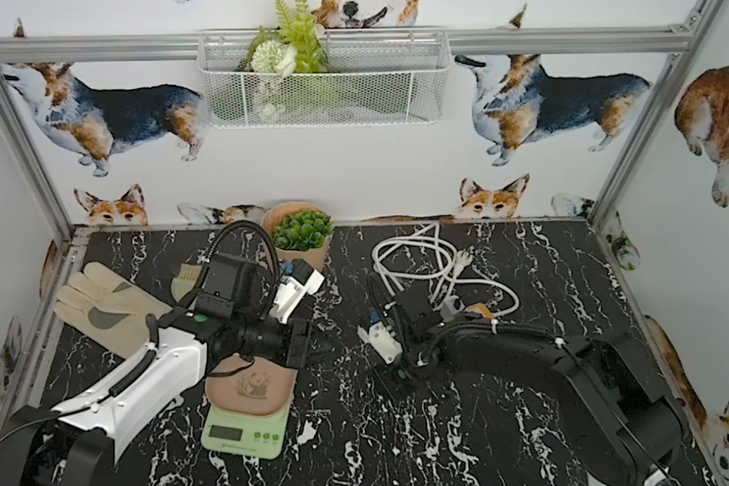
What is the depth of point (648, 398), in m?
0.54
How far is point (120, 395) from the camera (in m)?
0.52
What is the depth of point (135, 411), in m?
0.53
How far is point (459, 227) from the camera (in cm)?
124.1
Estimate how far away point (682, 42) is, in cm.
94.6
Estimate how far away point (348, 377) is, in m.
1.00
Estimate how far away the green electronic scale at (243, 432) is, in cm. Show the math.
Real size ≈ 13.8 cm
Opposite edges: (201, 430), (285, 434)
Apparent size = √((285 - 201)² + (434 - 430)²) = 84 px
Focal length ≈ 560 px
Distance from the camera = focal length × real size / apparent size = 560 × 13.8 / 84 = 92.0 cm
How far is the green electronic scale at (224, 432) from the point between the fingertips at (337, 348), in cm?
25.5
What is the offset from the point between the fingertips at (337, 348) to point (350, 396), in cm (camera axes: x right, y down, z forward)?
2.9, 10.4, 15.3
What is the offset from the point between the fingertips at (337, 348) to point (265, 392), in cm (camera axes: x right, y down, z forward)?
-11.5, 9.1, 12.4
